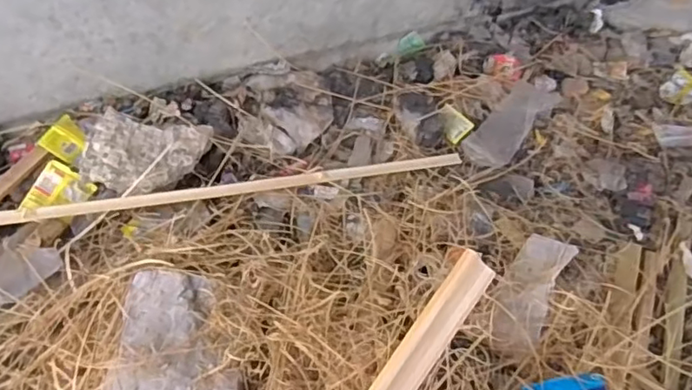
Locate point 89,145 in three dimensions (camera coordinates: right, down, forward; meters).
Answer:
(-0.480, -0.092, 1.046)

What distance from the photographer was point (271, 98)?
1.22 metres

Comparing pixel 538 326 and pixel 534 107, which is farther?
pixel 534 107

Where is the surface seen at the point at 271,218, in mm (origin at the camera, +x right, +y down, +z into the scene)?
(-144, 47, 1093)

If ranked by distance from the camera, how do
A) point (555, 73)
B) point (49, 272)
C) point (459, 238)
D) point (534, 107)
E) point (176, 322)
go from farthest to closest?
point (555, 73), point (534, 107), point (459, 238), point (49, 272), point (176, 322)

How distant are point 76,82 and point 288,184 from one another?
475mm

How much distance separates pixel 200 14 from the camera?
3.752 feet

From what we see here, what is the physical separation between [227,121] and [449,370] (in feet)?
2.25

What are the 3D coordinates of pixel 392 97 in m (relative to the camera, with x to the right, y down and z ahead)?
(0.101, -0.216, 1.297)

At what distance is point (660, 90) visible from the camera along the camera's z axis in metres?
1.44

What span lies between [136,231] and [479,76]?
2.838 feet

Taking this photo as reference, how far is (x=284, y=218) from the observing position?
3.596 ft

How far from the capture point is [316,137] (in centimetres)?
123.8

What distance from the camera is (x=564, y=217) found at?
3.818 ft

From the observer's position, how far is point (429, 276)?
0.96 m

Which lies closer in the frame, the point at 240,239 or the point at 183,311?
the point at 183,311

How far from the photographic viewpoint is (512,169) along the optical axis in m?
1.24

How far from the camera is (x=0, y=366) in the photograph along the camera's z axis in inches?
33.09

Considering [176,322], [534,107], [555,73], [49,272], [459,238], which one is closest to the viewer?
[176,322]

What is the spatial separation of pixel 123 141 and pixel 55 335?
0.38 m

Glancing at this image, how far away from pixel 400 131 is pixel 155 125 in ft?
1.70

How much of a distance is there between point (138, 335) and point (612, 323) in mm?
757

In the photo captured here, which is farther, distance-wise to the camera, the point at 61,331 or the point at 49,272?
the point at 49,272
